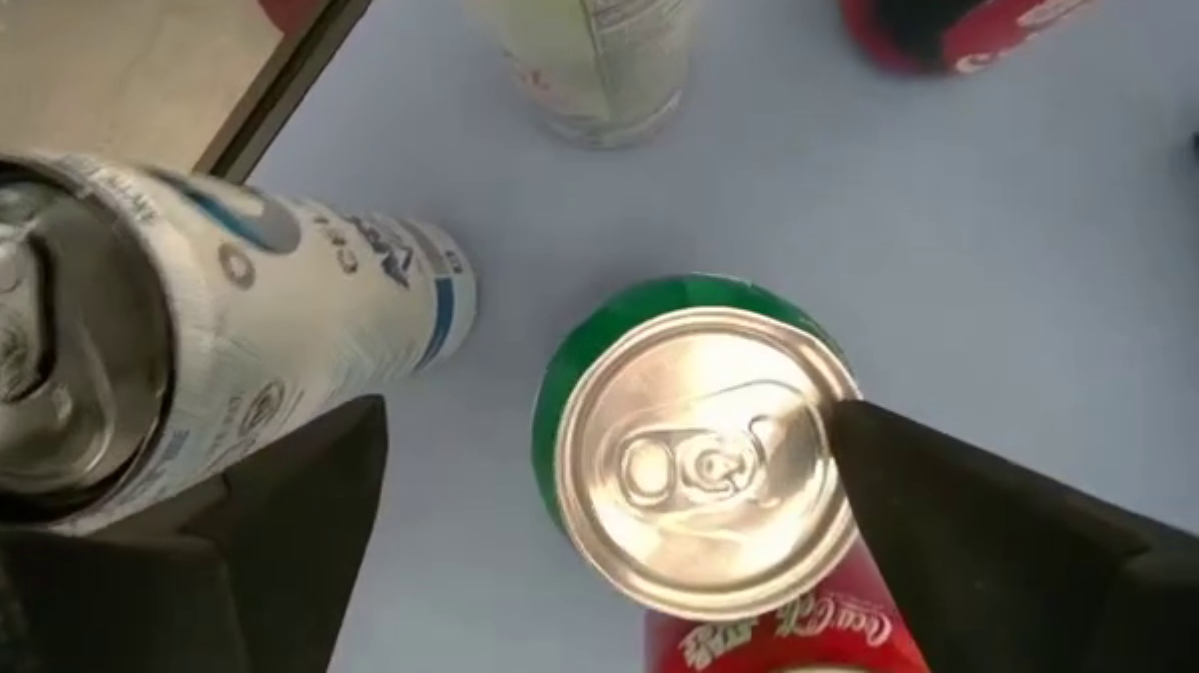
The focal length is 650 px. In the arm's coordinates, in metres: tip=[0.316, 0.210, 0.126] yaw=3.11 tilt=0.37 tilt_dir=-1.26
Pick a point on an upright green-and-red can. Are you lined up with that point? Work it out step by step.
Upright green-and-red can: at (710, 462)
Spot straight below the gripper: (631, 423)
Gap right in the image ≈ 0.013 m
Gap up in the image ≈ -0.007 m
Image right, in the arm's axes = (cos(yaw), sin(yaw)) = (cos(3.11), sin(3.11)) = (-1.000, 0.032)
Image up, in the arm's axes = (-sin(yaw), cos(yaw)) = (-0.032, -1.000)
Move = gap right × image right + gap up × image up = 0.013 × (-1.000, 0.032) + (-0.007) × (-0.032, -1.000) = (-0.013, 0.007) m
Target = tip + move = (0.316, 0.210) + (-0.013, 0.007) = (0.303, 0.217) m
Distance to move = √((-0.013)² + 0.007²) = 0.015 m
Lined up (within 0.02 m)? 0.015 < 0.02, so yes
